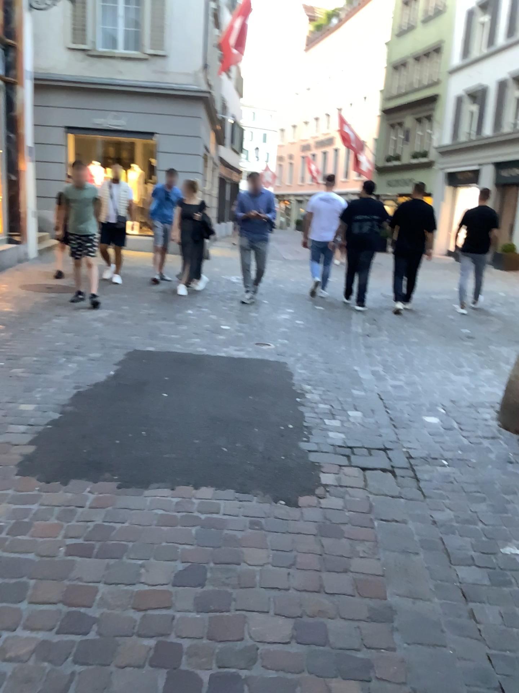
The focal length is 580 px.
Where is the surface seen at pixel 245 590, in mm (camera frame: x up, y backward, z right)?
(-825, -1901, -41)

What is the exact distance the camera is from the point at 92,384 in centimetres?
380

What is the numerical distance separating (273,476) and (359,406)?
124 centimetres

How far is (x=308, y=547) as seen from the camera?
2178 mm

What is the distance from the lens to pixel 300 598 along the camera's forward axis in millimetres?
1888

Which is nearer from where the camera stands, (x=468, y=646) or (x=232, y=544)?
(x=468, y=646)

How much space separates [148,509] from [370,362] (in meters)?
2.90

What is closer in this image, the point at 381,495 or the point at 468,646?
the point at 468,646

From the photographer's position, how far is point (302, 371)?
4496 mm

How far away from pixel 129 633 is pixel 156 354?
3044mm

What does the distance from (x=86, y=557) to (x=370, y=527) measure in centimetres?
111

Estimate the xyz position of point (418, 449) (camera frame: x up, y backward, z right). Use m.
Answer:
(-0.60, -3.17, 0.88)

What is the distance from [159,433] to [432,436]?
1566 mm

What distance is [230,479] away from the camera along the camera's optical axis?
2670mm

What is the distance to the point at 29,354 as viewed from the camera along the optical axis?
14.4 ft

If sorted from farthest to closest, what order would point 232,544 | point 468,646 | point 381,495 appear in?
1. point 381,495
2. point 232,544
3. point 468,646

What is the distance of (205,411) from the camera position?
3477mm

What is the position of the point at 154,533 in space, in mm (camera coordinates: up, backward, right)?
(-732, -2180, -394)

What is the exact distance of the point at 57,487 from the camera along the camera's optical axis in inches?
97.5

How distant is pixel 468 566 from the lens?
2.16 metres

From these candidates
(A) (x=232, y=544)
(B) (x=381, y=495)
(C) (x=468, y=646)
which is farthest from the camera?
(B) (x=381, y=495)

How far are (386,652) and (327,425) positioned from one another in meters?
1.78
